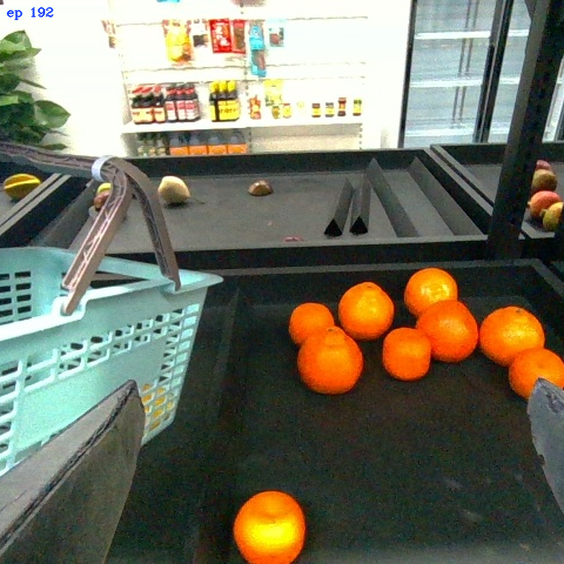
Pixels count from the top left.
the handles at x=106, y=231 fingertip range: 0.277 meters
